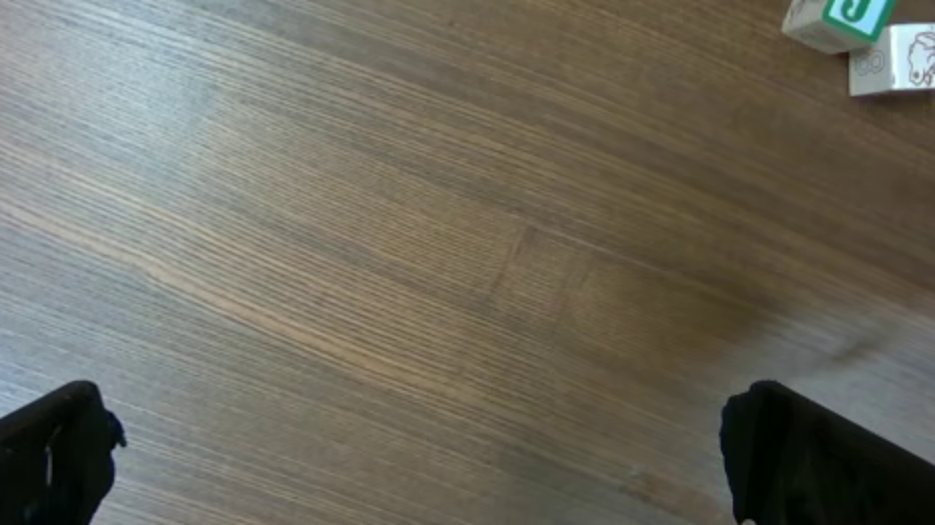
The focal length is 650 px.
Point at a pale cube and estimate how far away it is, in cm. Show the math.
Pixel: (909, 63)
Endpoints: (898, 24), (903, 90)
Span in the image = √((903 − 898)² + (90 − 24)²) = 66 px
True span ≈ 3.1 cm
Distance from the camera = focal length × true span / span in the image = 650 × 3.1 / 66 = 30.5 cm
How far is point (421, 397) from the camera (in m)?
0.321
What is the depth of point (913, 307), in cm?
33.7
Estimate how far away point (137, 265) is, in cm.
31.0
